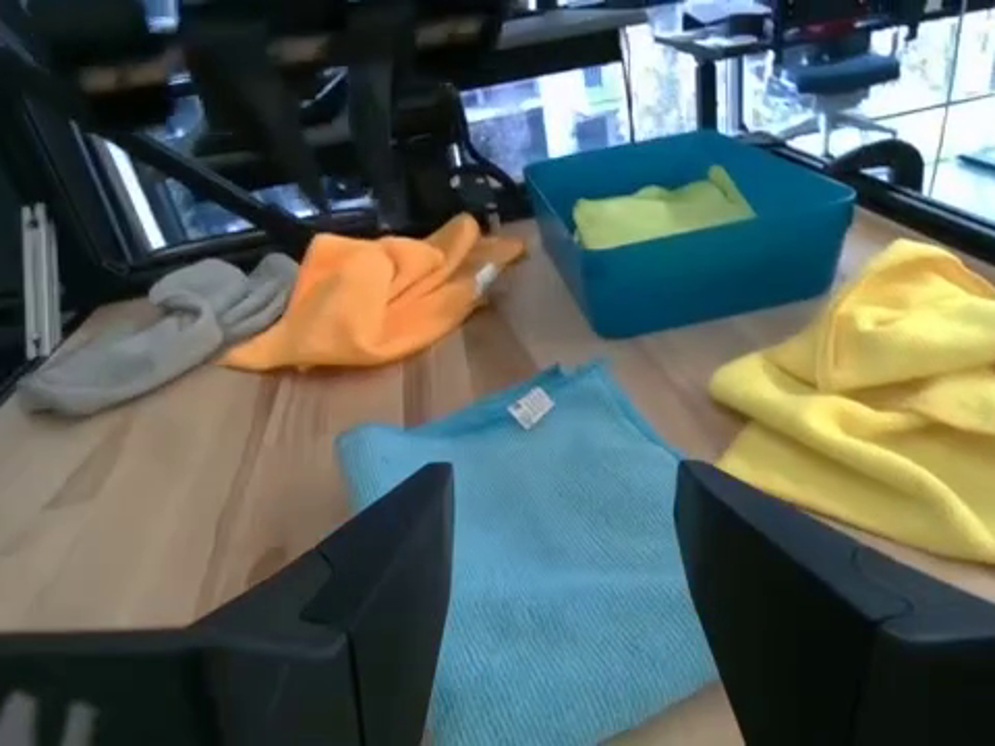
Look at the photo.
how far forward along the approach axis is the blue towel near (529,517) relative to the finger tips
(Unit: millimeters) 174
Gripper vs the blue towel near (529,517) in the camera picture: move up or move down to point straight at it? down
